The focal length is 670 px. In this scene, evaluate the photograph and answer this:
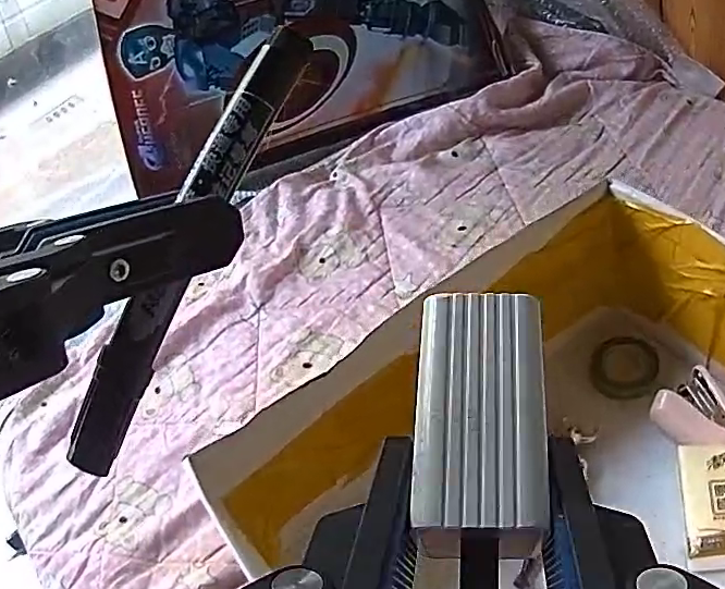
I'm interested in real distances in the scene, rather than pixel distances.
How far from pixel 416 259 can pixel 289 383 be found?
0.154 metres

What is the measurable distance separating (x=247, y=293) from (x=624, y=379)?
0.328 meters

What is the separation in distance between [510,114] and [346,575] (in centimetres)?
64.1

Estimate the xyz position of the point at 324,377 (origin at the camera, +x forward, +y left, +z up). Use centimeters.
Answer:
(34.5, 2.0, -4.3)

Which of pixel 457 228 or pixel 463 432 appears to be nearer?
pixel 463 432

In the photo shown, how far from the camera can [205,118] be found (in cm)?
70.3

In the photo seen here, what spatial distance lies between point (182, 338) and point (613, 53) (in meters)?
0.546

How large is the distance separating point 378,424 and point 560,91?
456 mm

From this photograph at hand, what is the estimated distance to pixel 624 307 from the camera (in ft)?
1.455

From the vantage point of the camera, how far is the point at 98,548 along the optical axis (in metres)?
0.431

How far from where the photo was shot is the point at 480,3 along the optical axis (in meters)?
0.701

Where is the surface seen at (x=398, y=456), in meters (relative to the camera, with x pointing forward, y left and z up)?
(0.109, -0.006, -0.027)

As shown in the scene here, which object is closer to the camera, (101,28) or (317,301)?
(317,301)

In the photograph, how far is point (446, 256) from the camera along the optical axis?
56.1 cm

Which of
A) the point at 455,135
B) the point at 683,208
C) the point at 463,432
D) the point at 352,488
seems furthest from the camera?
the point at 455,135

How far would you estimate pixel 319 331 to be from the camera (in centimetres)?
53.7

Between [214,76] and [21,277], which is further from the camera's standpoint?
[214,76]

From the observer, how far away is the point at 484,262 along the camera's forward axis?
37.3cm

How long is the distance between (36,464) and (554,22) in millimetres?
707

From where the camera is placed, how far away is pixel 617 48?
677mm

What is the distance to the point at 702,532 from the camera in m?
0.311

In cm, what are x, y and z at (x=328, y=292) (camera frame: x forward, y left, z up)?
(56.5, 2.9, 0.2)

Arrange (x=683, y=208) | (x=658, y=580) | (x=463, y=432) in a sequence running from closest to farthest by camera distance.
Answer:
(x=658, y=580) < (x=463, y=432) < (x=683, y=208)
